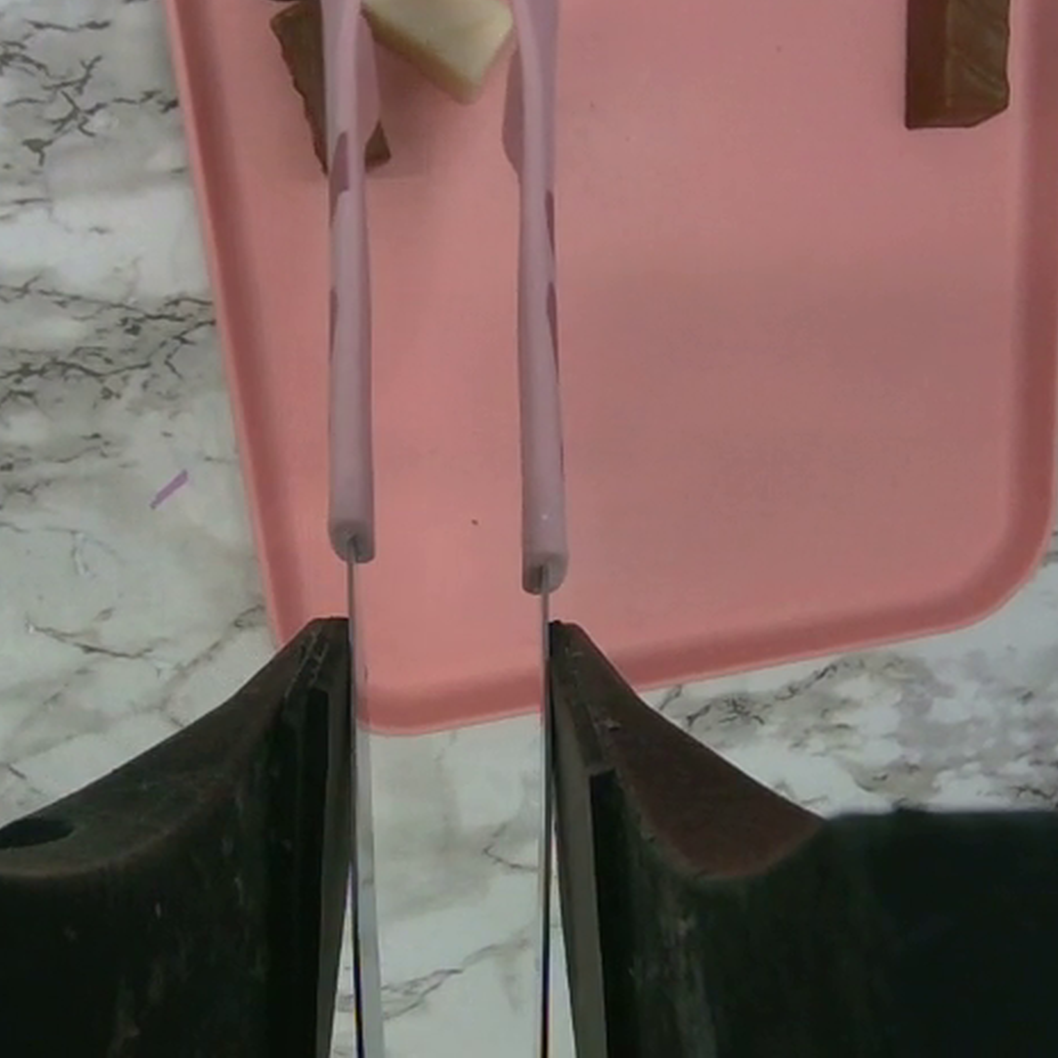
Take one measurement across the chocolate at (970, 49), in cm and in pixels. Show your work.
True size ≈ 2.3 cm
Endpoints: (909, 48), (1007, 51)
Apparent size = √((1007 − 909)² + (51 − 48)²) = 98 px
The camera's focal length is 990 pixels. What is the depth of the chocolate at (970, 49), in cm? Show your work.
Depth = focal length × true size / apparent size = 990 × 2.3 / 98 = 23.2 cm
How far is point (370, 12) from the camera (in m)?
0.211
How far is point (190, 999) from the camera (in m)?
0.062
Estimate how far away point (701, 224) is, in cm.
25.2
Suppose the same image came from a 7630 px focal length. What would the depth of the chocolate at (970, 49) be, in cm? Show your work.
Depth = focal length × true size / apparent size = 7630 × 2.3 / 98 = 179.1 cm
